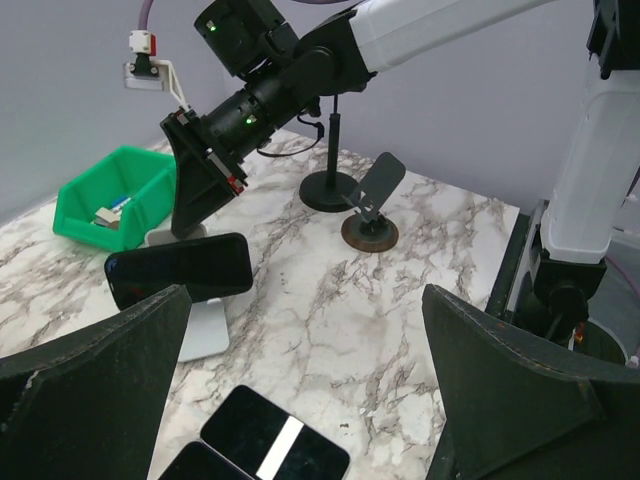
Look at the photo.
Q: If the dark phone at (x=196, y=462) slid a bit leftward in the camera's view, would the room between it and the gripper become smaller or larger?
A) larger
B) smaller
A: A
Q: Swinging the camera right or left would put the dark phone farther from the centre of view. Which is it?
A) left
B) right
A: B
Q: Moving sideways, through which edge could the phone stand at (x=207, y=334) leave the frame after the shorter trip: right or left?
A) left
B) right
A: A
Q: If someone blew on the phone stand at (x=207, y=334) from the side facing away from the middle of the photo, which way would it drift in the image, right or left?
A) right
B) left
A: A
